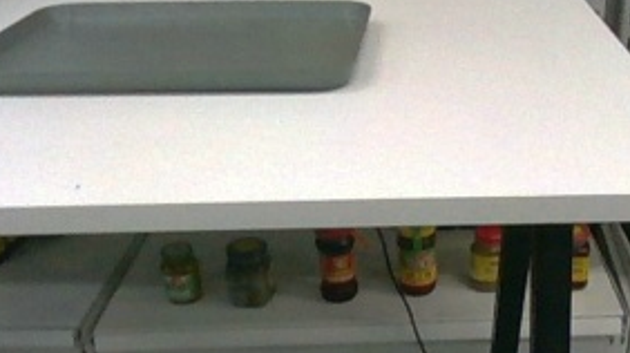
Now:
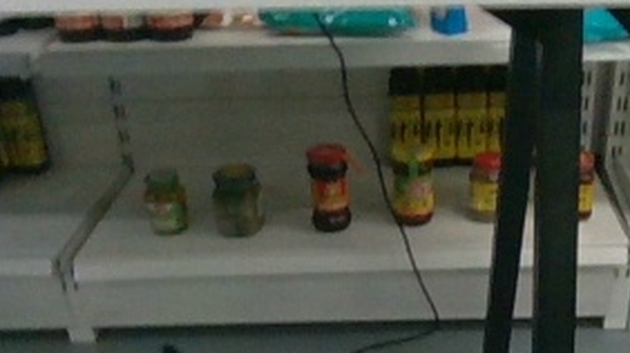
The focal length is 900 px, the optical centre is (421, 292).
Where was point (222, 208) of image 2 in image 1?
[235, 280]
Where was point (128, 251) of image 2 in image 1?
[145, 321]
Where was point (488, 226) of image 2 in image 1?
[489, 296]
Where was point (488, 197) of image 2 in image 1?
[489, 268]
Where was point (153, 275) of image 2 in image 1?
[169, 345]
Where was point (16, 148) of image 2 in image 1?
hidden
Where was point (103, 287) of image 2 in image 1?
out of view
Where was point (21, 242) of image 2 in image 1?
[43, 312]
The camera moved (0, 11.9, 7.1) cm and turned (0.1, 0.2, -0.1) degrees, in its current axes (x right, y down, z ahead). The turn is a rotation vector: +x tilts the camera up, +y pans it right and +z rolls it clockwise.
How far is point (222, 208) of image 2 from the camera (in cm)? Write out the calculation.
Same point in image 1: (235, 280)
Lens distortion: small
With the camera's turn undone = (235, 280) rotated by (-0.1, -0.2, 0.1) degrees = (232, 281)
Shift in y = 281 - 208 = 73 px
Pixels from centre = 281 - 292 = -11 px
Depth = (focal length * move down - pixels from centre * move ahead) / shift = (900 * 11.9 - (-11) * 7.1) / 73 = (10710 - (-78.1)) / 73 = 10788.1 / 73 = 147.8 cm
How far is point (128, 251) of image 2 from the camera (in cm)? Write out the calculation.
Same point in image 1: (145, 321)
Lens distortion: small
With the camera's turn undone = (145, 321) rotated by (-0.1, -0.2, 0.1) degrees = (141, 322)
Shift in y = 322 - 251 = 71 px
Pixels from centre = 322 - 292 = 30 px
Depth = (focal length * move down - pixels from centre * move ahead) / shift = (900 * 11.9 - 30 * 7.1) / 71 = (10710 - 213) / 71 = 10497 / 71 = 147.8 cm
